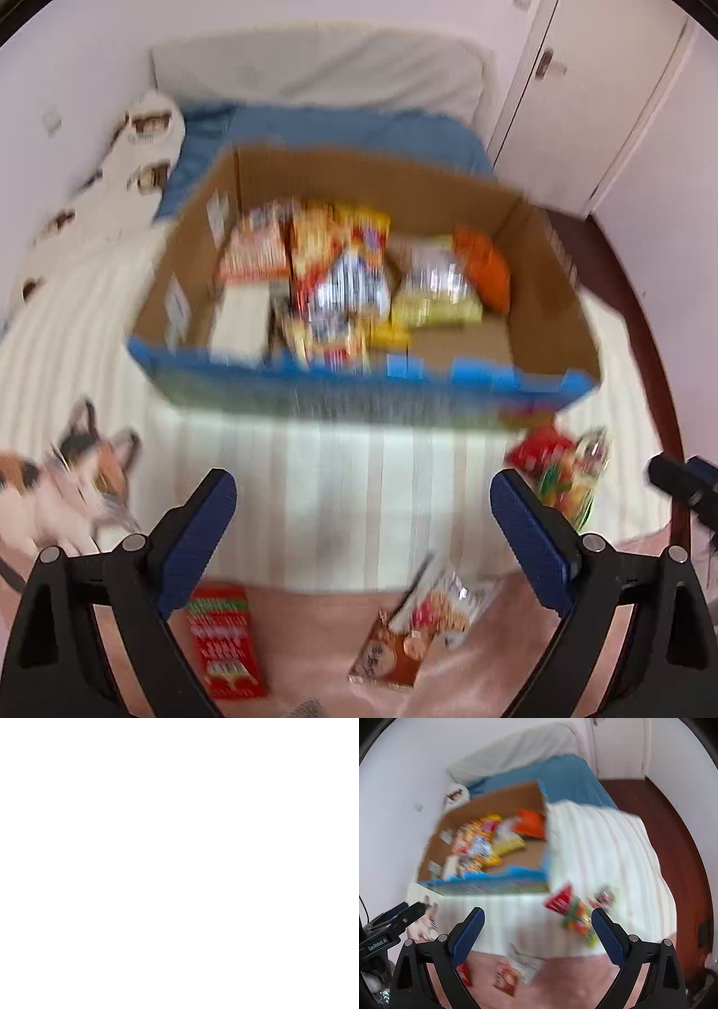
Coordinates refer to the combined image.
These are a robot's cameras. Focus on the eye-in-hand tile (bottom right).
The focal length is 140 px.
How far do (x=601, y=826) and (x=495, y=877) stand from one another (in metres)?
0.305

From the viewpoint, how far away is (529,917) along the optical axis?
0.294 m

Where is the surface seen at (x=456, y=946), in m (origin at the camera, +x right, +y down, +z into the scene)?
(-0.047, 0.043, 0.060)

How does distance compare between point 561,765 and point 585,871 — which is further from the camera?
point 561,765

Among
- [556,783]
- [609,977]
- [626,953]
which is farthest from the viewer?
[556,783]

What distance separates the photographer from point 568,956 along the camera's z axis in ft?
0.811

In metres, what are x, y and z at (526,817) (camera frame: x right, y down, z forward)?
(-0.029, -0.132, 0.314)

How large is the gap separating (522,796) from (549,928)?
1.093ft

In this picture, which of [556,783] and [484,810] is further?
[556,783]

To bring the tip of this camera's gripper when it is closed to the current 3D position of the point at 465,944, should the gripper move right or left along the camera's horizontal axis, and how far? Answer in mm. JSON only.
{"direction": "left", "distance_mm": 48}

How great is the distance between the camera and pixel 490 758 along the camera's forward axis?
1.110 m

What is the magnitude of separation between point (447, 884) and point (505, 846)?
0.550 feet

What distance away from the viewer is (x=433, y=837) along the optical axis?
32.2 centimetres

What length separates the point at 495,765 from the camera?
1184 millimetres

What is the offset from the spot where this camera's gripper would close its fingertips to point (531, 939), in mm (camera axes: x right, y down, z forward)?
(-14, 111, 147)

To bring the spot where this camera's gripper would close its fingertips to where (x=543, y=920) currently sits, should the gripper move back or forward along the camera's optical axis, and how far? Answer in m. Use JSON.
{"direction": "forward", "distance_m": 0.155}

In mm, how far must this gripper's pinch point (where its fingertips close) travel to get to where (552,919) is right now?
166

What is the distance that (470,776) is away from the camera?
1.279 m

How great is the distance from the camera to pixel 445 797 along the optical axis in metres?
1.181

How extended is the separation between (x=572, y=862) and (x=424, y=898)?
54.9 centimetres

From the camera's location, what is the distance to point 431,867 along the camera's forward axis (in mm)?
308

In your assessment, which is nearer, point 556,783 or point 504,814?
point 504,814

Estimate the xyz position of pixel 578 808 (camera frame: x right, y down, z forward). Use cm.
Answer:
(12.8, -20.4, 39.6)

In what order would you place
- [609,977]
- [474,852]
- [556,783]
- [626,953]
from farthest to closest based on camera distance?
[556,783]
[474,852]
[609,977]
[626,953]

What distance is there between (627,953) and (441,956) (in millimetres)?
100

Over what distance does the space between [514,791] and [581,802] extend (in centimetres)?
56.1

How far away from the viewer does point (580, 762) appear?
946 mm
